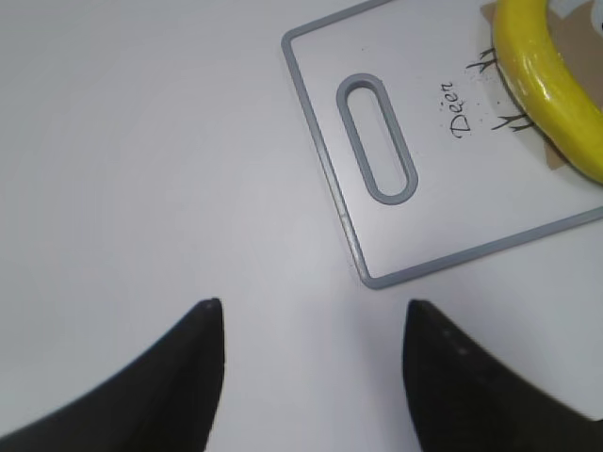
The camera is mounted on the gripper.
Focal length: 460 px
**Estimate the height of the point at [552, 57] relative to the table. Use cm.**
4.2 cm

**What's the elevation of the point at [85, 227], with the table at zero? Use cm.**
0.0 cm

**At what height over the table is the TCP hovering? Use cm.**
24.5 cm

